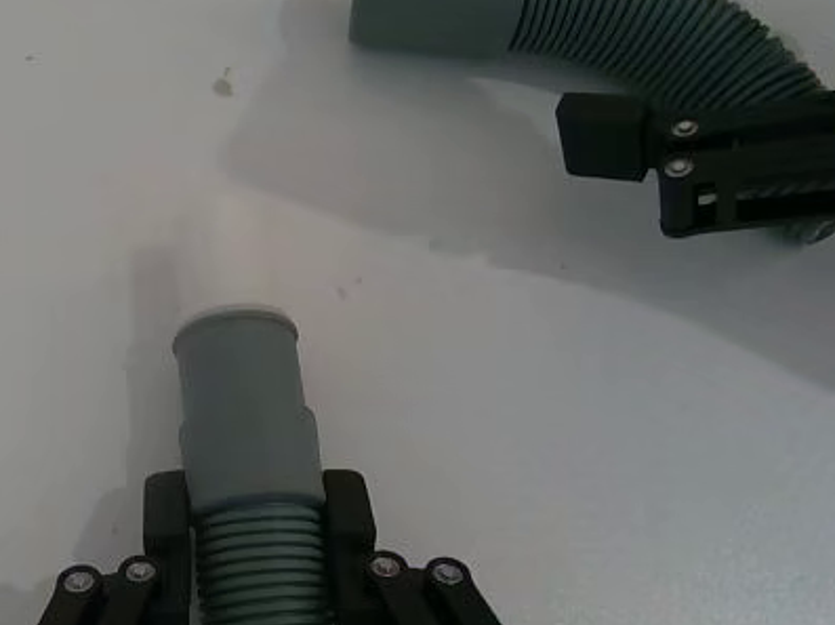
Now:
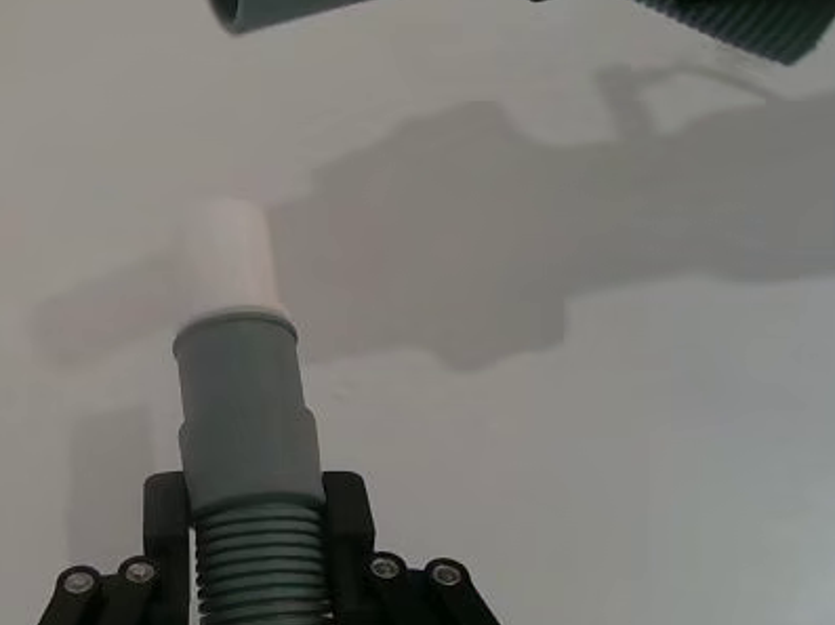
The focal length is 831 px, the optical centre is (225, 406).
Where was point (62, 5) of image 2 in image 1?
out of view
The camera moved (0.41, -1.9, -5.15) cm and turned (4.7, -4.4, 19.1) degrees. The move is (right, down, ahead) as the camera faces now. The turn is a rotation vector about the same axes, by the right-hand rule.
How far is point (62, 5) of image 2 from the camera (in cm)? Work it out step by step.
Match in image 1: out of view, so can't triangulate
Depth ≈ 29.8 cm
